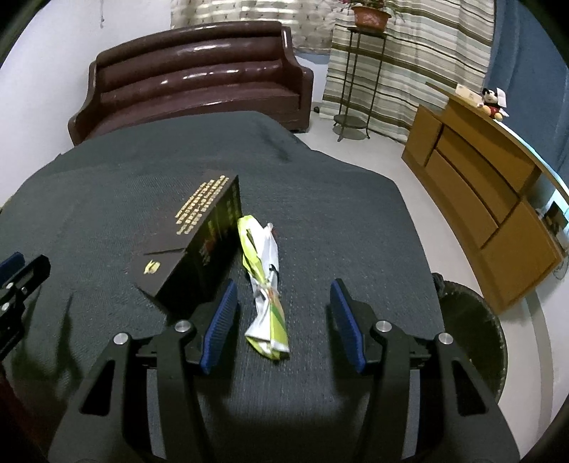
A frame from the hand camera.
need distance the point at [323, 136] to the point at [316, 321]
In centimetres, please.
167.2
Estimate the camera's range to the point at [177, 326]. In centimetres, please.
7.1
I'd like to know the distance between the point at [308, 184] and the point at [124, 285]. In centimetres, please.
18.7
How much distance separates the camera from the point at [323, 136]? In centimetres, please.
157.2
Would you say the point at [308, 184] is behind the point at [264, 69], depth-wise, from the camera's view? (yes/no)
No.
Estimate how far from the lens the point at [447, 292] is. In centimetres, please.
24.3
Find the distance between the point at [124, 285] and the camera. In centimetres, please.
12.8
What's the depth to the point at [316, 321]? In centimetres, please.
12.4
